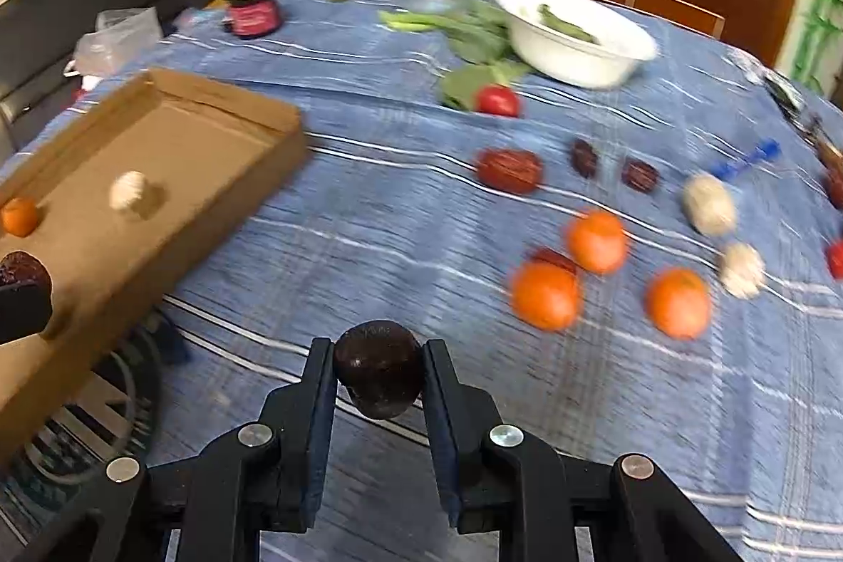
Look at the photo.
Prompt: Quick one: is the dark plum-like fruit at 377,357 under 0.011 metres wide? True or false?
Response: false

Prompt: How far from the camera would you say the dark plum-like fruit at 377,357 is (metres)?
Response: Close to 0.109 metres.

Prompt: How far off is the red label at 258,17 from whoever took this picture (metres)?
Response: Roughly 0.434 metres from the viewpoint.

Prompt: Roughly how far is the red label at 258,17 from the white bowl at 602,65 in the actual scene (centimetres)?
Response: Close to 35.8 centimetres.

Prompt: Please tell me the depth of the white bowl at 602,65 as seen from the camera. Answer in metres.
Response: Approximately 0.301 metres.

